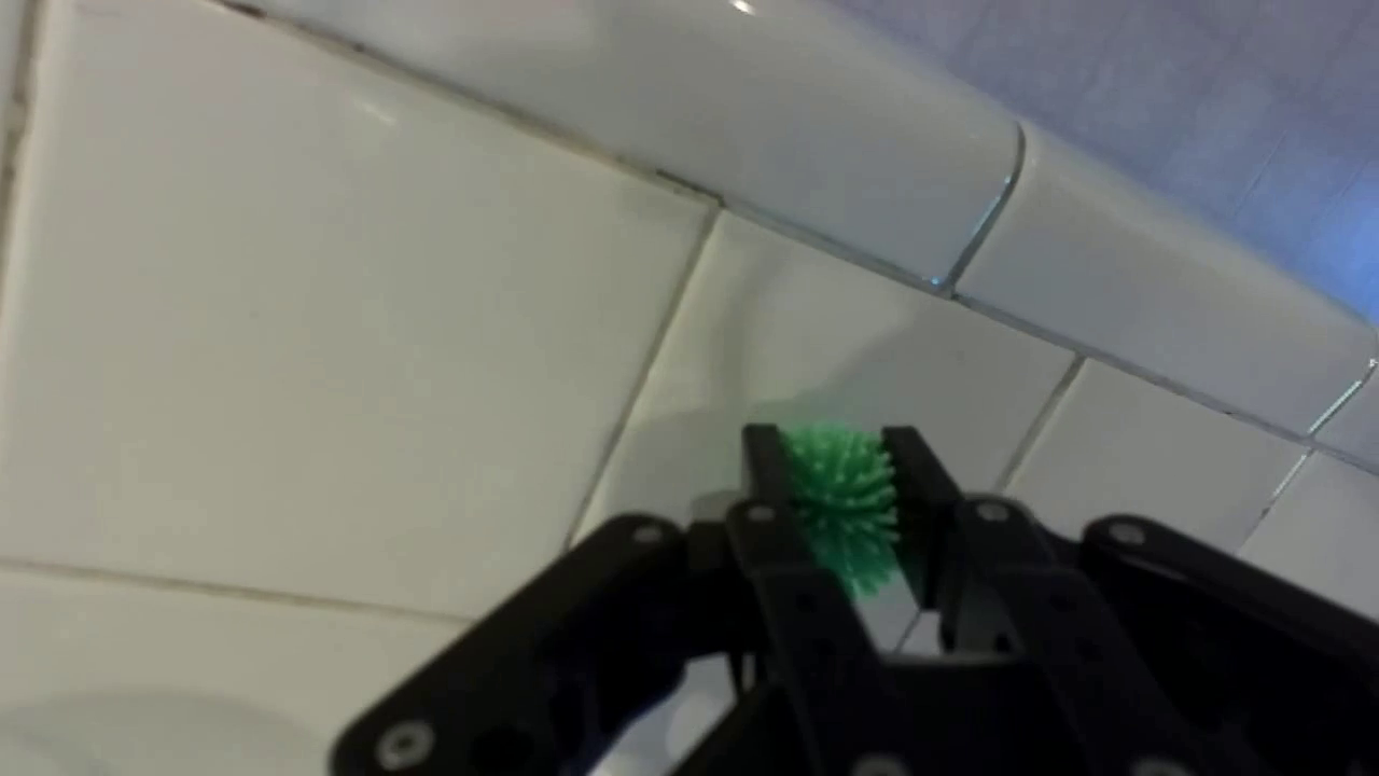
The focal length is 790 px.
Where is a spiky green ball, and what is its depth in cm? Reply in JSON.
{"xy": [840, 461], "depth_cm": 15.9}
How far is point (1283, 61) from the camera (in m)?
1.298
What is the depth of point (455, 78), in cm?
13.4
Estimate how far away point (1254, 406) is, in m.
0.235
